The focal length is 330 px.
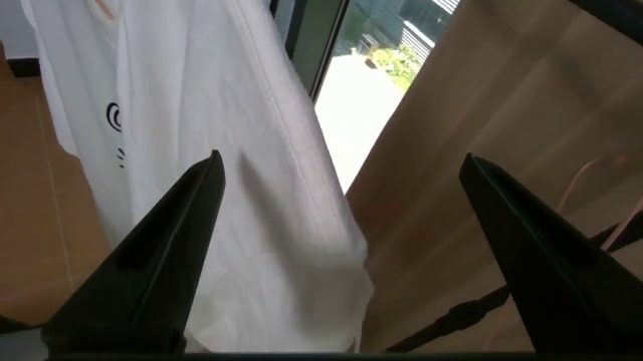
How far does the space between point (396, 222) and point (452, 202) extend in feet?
0.65

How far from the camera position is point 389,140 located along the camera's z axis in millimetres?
795

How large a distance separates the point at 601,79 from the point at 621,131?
0.08 meters

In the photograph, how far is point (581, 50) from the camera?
0.45 m

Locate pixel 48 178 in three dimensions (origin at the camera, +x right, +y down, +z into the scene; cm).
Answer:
(-103.2, -0.7, 122.5)

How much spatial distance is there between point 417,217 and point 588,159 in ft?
1.16

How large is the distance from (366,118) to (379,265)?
0.58 meters

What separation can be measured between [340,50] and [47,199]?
1219 millimetres

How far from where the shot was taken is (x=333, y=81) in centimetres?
133.9

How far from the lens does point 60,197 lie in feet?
3.92

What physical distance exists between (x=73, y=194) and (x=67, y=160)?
168mm

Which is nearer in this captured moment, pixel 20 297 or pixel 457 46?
pixel 457 46

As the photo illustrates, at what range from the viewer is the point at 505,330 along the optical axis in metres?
0.68

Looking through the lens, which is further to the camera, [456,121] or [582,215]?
[456,121]

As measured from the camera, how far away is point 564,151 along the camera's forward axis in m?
0.50

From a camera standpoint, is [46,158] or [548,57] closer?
[548,57]

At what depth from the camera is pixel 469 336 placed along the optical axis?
76.6cm

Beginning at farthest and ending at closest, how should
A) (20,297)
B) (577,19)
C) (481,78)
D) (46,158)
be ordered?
(46,158)
(20,297)
(481,78)
(577,19)

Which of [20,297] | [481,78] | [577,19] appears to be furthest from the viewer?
[20,297]

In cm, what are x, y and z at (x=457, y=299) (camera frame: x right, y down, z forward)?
(30.9, 26.6, 72.3)

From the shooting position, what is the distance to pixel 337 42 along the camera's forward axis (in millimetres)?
1222

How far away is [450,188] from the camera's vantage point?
67.8 centimetres

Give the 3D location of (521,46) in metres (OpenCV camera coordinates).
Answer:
(0.325, -0.215, 0.515)
